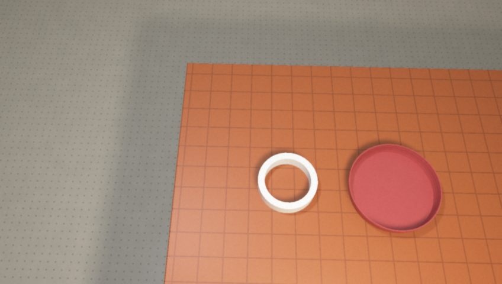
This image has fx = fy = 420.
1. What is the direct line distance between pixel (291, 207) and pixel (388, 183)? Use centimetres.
17.3
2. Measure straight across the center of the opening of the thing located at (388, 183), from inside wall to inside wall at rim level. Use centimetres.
14.4
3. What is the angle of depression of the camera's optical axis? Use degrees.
64
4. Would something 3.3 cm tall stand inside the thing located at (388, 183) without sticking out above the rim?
Nope
